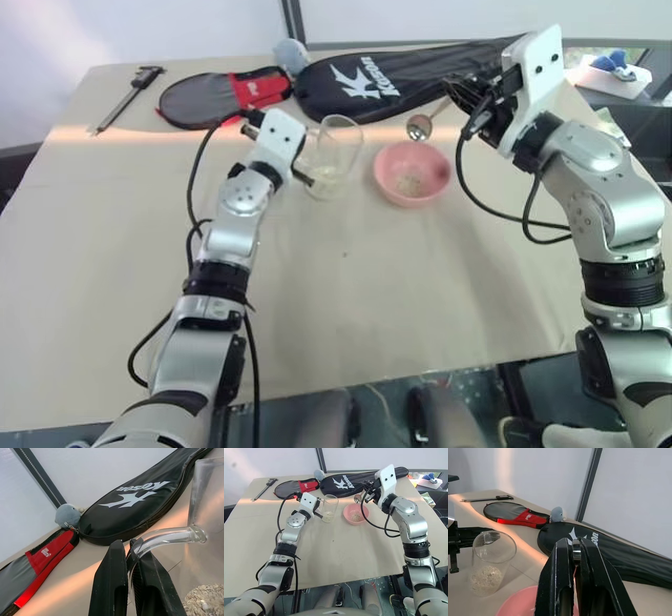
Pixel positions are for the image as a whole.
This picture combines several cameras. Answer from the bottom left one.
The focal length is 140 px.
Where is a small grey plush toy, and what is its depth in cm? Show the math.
Location: (67, 515)
Endpoints: (65, 528), (72, 505)
Apparent span = √((72 − 65)² + (528 − 505)²) = 24 px
True span ≈ 6.6 cm
Distance = focal length × true span ÷ apparent span = 140 × 6.6 ÷ 24 = 38.5 cm
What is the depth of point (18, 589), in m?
0.256
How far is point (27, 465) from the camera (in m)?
0.572
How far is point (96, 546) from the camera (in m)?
0.286
